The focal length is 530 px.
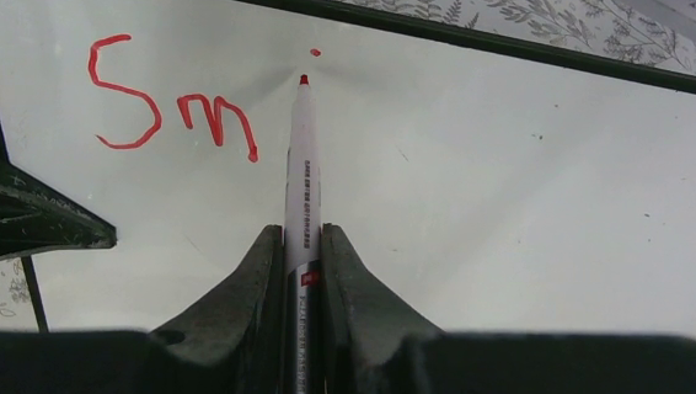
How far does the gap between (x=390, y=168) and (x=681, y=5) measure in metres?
0.415

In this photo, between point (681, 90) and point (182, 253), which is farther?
point (182, 253)

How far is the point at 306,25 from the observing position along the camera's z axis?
181 millimetres

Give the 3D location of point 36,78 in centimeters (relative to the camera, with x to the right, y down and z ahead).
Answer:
(-11.9, -4.5, 19.2)

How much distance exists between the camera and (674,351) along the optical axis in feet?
0.112

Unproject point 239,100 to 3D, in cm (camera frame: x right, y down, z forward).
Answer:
(-4.2, -3.7, 20.2)

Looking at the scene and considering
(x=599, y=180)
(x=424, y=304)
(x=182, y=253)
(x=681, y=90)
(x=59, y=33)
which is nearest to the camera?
(x=59, y=33)

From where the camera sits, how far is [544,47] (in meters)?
0.194

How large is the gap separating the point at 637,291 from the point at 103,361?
31.3 cm

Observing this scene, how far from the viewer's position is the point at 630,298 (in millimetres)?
298

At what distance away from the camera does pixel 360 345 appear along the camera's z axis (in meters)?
0.069

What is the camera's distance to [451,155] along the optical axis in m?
0.223

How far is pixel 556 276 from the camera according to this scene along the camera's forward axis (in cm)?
28.3

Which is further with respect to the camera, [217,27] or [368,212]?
[368,212]

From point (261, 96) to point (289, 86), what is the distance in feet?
0.039

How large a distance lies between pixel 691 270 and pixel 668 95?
11.7cm

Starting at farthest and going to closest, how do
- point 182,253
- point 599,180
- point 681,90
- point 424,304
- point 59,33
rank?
point 424,304 → point 182,253 → point 599,180 → point 681,90 → point 59,33

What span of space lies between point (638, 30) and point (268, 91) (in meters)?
0.413

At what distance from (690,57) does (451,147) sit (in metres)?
0.388

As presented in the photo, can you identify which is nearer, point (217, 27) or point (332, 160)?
point (217, 27)

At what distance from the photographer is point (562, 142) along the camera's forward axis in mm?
220

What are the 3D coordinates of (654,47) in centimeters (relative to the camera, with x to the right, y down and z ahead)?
(26.9, -13.2, 48.1)

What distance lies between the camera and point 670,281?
28.8cm
